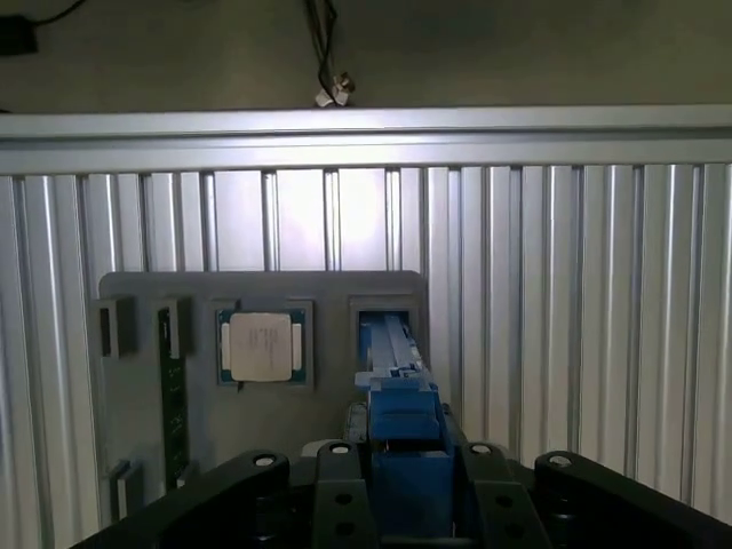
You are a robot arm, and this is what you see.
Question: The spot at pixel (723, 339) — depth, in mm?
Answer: 296 millimetres from the camera.

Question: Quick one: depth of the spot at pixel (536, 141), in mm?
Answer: Somewhere near 286 millimetres.

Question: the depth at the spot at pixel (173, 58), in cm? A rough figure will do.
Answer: Close to 107 centimetres.

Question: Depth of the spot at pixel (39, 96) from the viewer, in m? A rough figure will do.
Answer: It's roughly 1.08 metres from the lens.

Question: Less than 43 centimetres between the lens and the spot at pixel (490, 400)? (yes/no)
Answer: Yes.

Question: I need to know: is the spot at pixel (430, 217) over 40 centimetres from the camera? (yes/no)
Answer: No.

